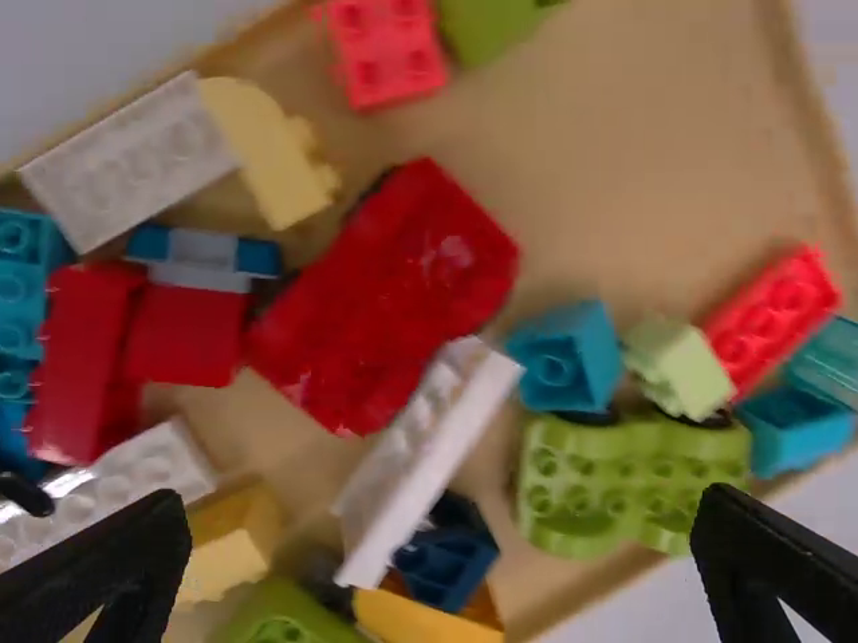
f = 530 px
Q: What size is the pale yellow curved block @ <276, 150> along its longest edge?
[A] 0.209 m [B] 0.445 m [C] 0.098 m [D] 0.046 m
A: D
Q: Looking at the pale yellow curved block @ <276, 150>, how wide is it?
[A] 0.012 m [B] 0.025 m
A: B
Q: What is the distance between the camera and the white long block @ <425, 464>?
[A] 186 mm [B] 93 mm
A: A
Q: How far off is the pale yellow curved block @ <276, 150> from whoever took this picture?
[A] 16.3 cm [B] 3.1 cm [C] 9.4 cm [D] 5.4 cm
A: A
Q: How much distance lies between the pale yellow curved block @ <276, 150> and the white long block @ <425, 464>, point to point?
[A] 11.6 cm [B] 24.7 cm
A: A
